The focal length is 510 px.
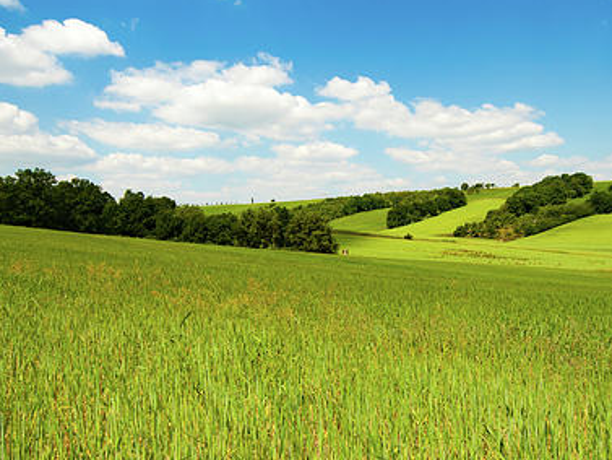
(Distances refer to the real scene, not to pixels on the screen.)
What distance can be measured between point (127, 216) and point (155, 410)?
65.2 metres

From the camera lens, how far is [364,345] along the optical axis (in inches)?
283

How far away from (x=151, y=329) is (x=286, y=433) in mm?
4547

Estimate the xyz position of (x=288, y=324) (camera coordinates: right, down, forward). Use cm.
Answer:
(-20, 171, 910)

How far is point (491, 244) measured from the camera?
5355 cm

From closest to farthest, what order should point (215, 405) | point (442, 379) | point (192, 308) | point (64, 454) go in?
point (64, 454)
point (215, 405)
point (442, 379)
point (192, 308)

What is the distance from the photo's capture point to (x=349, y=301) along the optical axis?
13.6m

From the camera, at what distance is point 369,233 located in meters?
77.6

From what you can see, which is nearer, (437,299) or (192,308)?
(192,308)

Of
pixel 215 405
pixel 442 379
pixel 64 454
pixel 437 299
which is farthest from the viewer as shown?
pixel 437 299

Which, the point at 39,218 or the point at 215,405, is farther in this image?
the point at 39,218

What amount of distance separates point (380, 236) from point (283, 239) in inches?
531

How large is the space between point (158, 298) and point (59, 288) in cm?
247

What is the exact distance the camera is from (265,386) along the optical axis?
5.04 m

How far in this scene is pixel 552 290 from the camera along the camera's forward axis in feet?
71.1

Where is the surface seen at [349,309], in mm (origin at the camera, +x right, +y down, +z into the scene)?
(1178, 1905, 11809)

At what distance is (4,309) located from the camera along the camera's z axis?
28.5 feet

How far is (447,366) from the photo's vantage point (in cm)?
594

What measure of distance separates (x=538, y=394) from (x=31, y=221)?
70.2 meters

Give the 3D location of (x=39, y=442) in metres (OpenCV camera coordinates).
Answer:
(-1.67, 1.39, 3.52)

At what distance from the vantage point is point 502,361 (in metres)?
6.54

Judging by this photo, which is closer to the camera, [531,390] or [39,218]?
[531,390]

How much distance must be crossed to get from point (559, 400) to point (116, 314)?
720 cm
